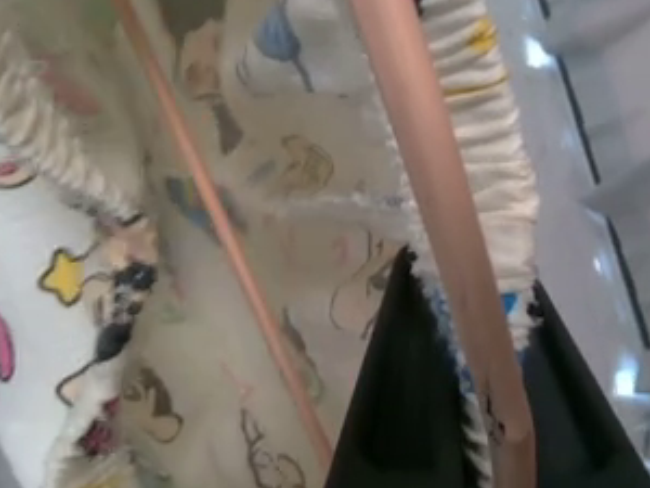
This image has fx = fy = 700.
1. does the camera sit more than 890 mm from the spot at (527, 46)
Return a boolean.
True
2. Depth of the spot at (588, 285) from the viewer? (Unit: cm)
The camera is separated from the spot at (588, 285) by 146.8 cm.
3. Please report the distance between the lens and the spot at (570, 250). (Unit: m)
The depth of the spot at (570, 250) is 1.482 m.
